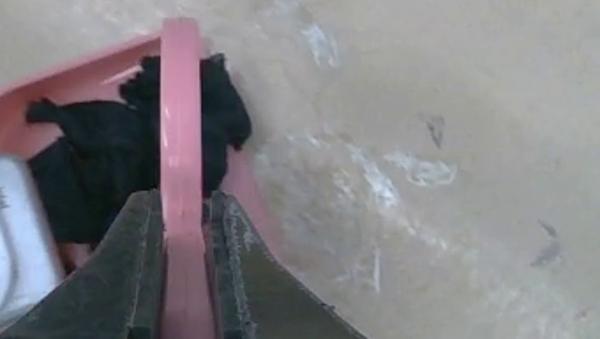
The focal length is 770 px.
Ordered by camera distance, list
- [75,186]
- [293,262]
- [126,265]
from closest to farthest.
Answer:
[126,265]
[75,186]
[293,262]

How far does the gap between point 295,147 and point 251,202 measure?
0.033 m

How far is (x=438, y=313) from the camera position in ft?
1.178

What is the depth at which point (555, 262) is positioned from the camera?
1.177 ft

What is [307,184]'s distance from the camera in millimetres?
366

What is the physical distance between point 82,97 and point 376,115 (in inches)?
5.51

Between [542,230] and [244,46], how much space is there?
16.0 centimetres

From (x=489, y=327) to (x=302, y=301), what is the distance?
0.279 meters

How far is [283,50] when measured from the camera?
372 millimetres

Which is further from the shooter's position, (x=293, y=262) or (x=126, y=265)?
(x=293, y=262)

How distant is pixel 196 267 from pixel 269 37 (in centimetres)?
26.6

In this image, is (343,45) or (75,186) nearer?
(75,186)

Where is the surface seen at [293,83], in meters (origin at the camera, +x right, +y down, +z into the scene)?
(-0.004, -0.041, 0.370)

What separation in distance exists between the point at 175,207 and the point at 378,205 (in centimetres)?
24.3

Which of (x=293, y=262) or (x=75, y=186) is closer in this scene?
(x=75, y=186)

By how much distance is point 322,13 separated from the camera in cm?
37.3

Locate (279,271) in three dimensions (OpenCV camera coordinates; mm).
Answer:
(-3, 14, 105)

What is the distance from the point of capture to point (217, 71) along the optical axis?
1.174ft

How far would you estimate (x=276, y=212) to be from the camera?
0.366 meters

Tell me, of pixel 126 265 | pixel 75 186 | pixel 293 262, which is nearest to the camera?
pixel 126 265

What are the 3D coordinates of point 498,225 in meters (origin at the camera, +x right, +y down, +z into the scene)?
(0.087, 0.024, 0.361)

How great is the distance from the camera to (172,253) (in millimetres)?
121

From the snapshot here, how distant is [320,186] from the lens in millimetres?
366
